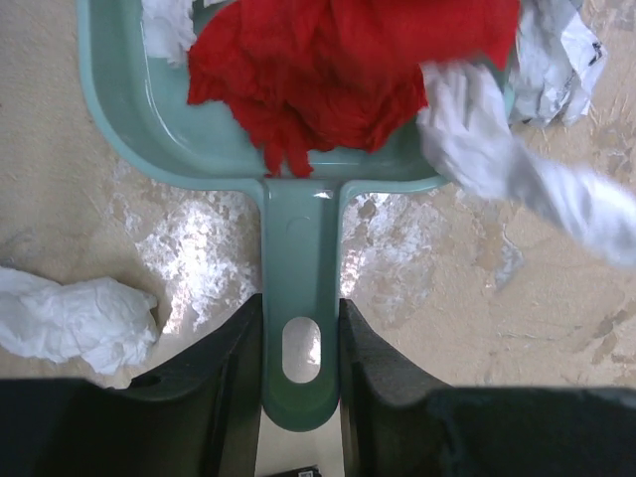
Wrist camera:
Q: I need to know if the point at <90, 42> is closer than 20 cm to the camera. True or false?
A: True
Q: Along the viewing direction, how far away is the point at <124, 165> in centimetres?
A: Roughly 15.1 cm
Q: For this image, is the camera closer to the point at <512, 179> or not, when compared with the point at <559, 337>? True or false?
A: True
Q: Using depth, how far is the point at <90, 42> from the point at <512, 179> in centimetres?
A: Roughly 13.1 cm
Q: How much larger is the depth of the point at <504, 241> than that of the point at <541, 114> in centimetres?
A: Roughly 3.4 cm
